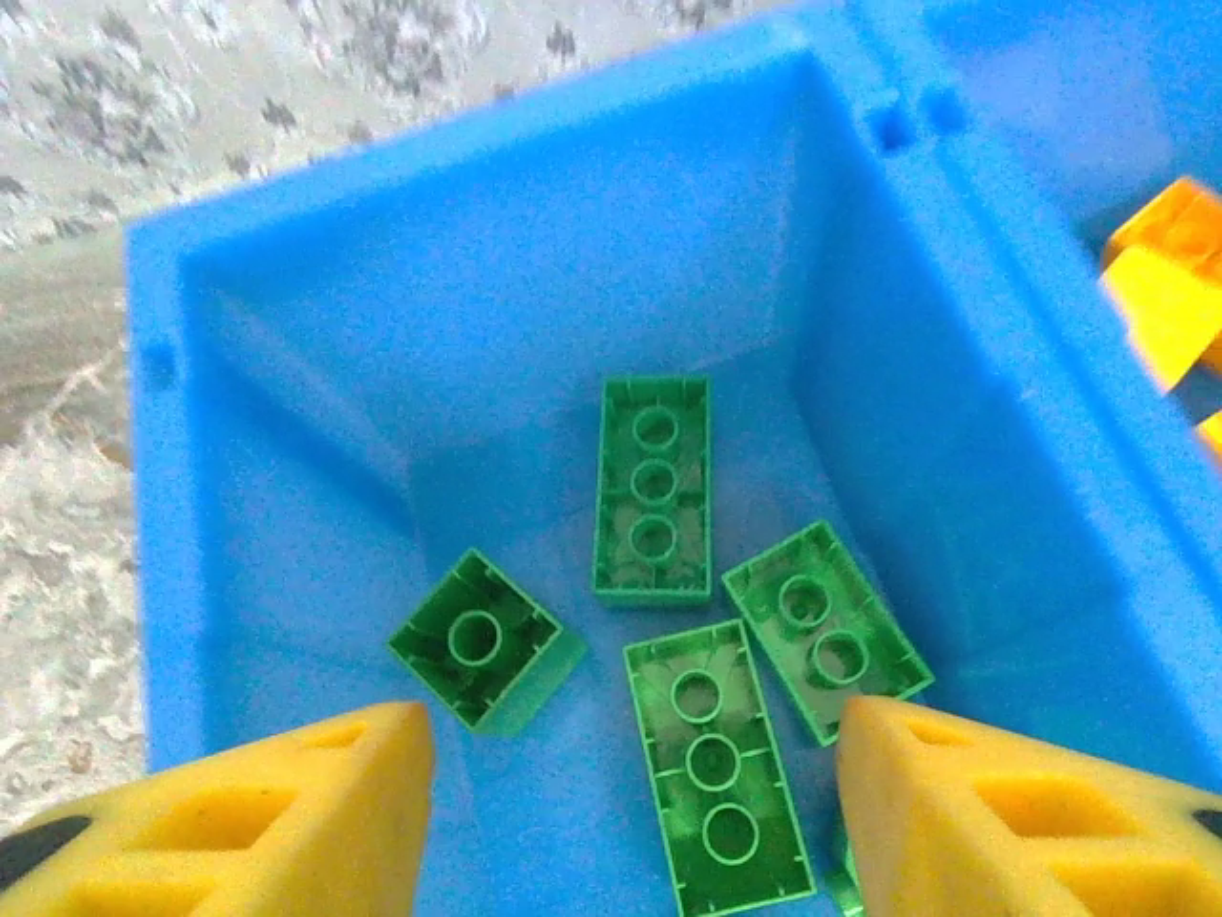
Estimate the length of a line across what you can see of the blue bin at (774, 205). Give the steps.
Physical size ≈ 16.4 cm
Edges: (140, 537), (1166, 404)
Apparent size = √((1166 - 140)² + (537 - 404)²) = 1035 px
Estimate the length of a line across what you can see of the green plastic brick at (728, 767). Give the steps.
Physical size ≈ 3.2 cm
Edges: (651, 786), (777, 756)
Apparent size = √((777 - 651)² + (786 - 756)²) = 130 px
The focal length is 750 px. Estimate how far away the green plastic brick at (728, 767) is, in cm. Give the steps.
Distance from the camera = focal length · physical size / apparent size = 750 · 3.2 / 130 = 18.5 cm
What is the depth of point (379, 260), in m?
0.162
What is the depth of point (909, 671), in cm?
18.5
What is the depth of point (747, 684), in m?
0.191
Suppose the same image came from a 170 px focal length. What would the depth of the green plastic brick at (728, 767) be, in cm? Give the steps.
Distance from the camera = focal length · physical size / apparent size = 170 · 3.2 / 130 = 4.2 cm
